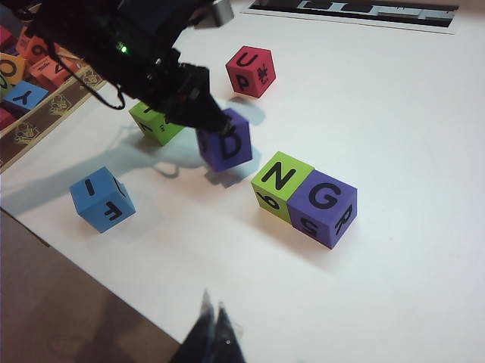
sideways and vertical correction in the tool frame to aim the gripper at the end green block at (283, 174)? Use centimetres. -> The gripper should go 4.3 centimetres to the right and 10.5 centimetres down.
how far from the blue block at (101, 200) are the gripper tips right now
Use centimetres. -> Approximately 35.8 centimetres.
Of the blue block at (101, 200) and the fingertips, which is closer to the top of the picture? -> The blue block at (101, 200) is nearer the top of the picture than the fingertips.
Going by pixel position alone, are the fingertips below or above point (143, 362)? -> In the shot, the fingertips are above point (143, 362).
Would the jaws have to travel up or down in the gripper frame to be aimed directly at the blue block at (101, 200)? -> For pointing at the blue block at (101, 200), the required vertical shift in gripper coordinates is down.
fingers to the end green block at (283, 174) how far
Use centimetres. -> Close to 27.9 centimetres.
